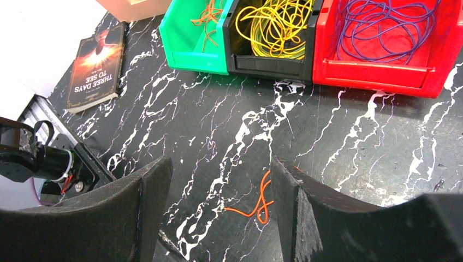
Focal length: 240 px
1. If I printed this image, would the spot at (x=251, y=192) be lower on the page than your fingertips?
yes
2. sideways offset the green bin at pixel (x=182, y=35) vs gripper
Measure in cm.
7.2 cm to the left
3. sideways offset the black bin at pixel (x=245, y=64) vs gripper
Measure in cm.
2.9 cm to the right
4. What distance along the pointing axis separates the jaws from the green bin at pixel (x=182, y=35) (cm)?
30.1 cm
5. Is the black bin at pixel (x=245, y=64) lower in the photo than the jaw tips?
no
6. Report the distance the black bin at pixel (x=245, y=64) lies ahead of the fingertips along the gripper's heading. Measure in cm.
19.7 cm
